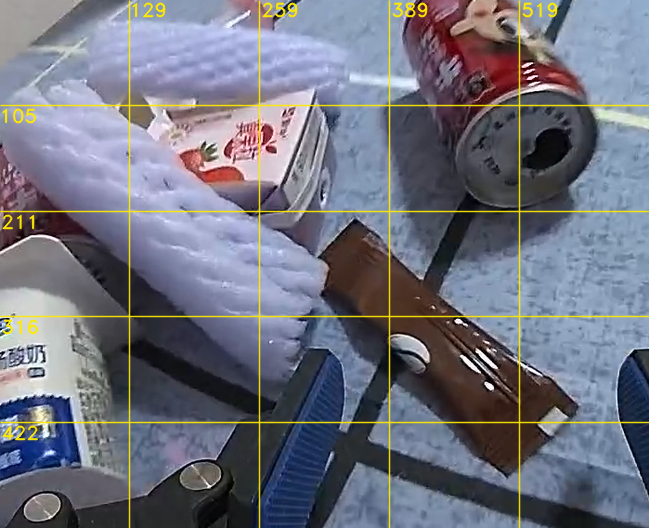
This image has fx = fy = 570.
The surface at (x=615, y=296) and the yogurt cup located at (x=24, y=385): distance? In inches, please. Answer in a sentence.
The Euclidean distance from the surface at (x=615, y=296) to the yogurt cup located at (x=24, y=385) measures 6.5 in.

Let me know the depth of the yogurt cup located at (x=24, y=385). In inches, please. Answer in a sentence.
The z-distance from the camera to the yogurt cup located at (x=24, y=385) is 5.1 in.

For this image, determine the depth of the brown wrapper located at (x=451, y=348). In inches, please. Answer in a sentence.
In this image, the depth of the brown wrapper located at (x=451, y=348) is roughly 5.9 in.

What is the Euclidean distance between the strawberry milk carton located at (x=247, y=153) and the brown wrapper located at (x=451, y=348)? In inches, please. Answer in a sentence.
The vector from the strawberry milk carton located at (x=247, y=153) to the brown wrapper located at (x=451, y=348) has a length of 3.5 in.

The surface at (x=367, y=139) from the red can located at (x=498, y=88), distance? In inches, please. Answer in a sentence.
Measured in 3D, the distance from the surface at (x=367, y=139) to the red can located at (x=498, y=88) is 3.1 in.

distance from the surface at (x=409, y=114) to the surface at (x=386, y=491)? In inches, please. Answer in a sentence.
The segment joining the surface at (x=409, y=114) and the surface at (x=386, y=491) has a length of 6.0 in.

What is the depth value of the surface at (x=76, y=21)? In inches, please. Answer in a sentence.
The surface at (x=76, y=21) appears at a camera distance of 16.6 in.

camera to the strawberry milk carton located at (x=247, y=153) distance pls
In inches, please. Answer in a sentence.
The camera sees the strawberry milk carton located at (x=247, y=153) at a depth of 7.2 in.

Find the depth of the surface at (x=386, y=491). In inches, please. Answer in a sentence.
The camera is separated from the surface at (x=386, y=491) by 5.5 in.

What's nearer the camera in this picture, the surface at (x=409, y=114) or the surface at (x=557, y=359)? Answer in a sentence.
In the depth comparison of the surface at (x=409, y=114) and the surface at (x=557, y=359), the closer one is the surface at (x=557, y=359).

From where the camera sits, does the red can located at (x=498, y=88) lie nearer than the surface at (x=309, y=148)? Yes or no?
Yes.

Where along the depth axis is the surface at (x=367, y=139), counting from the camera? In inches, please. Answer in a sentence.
From where the picture was taken, the surface at (x=367, y=139) is about 8.9 in away.

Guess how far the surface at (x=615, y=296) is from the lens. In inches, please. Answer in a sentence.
The distance between the lens and the surface at (x=615, y=296) is 6.0 in.

